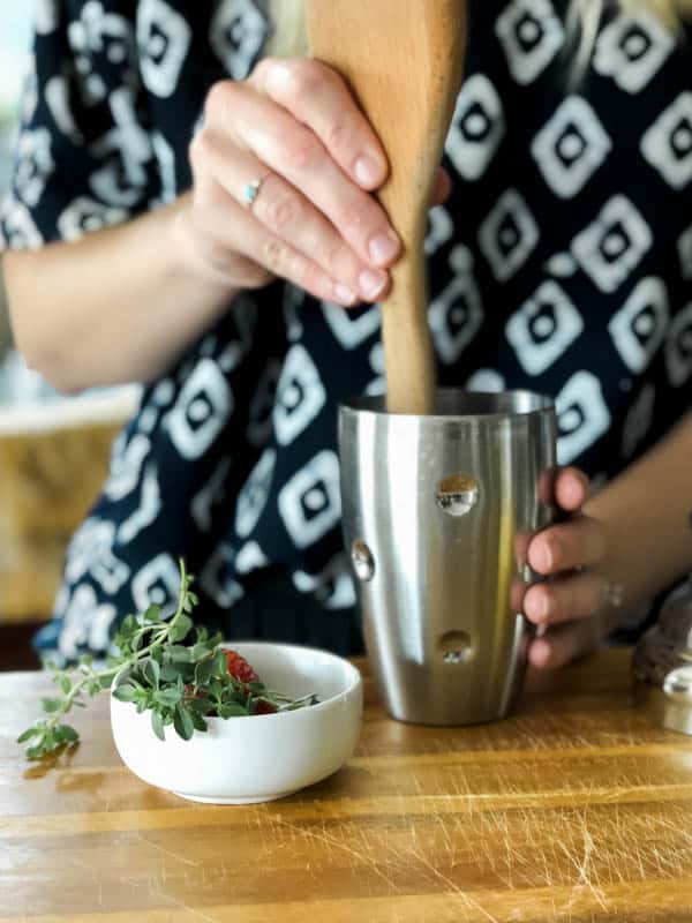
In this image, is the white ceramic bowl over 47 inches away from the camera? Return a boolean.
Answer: False
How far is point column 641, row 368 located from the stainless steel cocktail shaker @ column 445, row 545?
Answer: 11.2 inches.
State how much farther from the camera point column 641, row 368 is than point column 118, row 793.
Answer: 11.9 inches.
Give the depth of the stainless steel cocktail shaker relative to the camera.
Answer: 33.9 inches.
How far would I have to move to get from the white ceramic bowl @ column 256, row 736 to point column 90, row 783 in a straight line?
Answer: 3.2 inches.
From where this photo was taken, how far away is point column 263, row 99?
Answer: 36.4 inches.
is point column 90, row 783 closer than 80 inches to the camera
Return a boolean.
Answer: True
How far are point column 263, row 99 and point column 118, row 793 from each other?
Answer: 13.1 inches.
